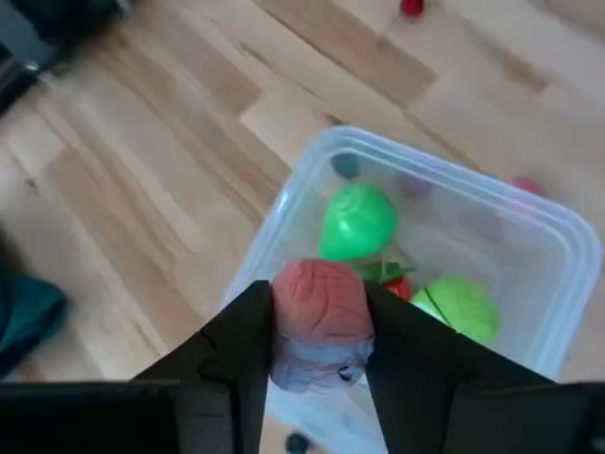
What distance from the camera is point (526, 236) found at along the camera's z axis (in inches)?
11.17

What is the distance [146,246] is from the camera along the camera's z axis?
0.335 metres

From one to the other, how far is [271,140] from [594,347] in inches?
10.46

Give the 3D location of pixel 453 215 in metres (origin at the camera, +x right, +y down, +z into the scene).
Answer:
(0.107, -0.008, 0.296)

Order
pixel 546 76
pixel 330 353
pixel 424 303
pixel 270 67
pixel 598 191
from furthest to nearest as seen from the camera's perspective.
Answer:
1. pixel 270 67
2. pixel 546 76
3. pixel 598 191
4. pixel 424 303
5. pixel 330 353

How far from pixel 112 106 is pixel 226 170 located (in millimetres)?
139

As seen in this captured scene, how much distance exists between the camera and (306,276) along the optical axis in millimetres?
97

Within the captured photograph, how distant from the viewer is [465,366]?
0.064 metres

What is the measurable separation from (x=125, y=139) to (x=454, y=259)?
0.296 m

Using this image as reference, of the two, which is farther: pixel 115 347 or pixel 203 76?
pixel 203 76

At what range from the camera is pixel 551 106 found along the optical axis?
30.2cm

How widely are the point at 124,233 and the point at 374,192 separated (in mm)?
216

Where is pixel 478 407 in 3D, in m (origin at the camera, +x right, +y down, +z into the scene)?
(0.023, 0.024, 0.054)

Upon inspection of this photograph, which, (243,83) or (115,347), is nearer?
(115,347)

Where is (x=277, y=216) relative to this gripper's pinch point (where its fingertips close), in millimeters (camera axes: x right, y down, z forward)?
(-20, -26, 136)

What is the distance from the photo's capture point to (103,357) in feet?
1.047

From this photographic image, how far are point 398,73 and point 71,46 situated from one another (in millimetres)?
313

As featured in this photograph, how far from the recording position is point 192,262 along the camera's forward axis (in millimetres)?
324

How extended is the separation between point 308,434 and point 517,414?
10.32 inches

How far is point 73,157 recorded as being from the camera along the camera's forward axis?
1.220 feet

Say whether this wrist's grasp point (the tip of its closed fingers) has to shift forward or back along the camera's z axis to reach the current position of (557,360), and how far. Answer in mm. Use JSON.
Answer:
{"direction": "forward", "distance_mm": 96}

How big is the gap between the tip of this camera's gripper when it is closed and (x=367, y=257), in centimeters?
18.4

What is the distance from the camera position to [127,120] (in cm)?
37.0

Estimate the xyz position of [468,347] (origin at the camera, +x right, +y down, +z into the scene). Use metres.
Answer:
(0.028, 0.020, 0.070)

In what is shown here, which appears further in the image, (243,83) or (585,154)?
(243,83)

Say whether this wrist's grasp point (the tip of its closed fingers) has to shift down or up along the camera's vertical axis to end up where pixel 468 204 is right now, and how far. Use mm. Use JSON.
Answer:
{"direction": "up", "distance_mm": 36}

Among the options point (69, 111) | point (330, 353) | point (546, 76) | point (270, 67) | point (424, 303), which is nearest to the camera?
point (330, 353)
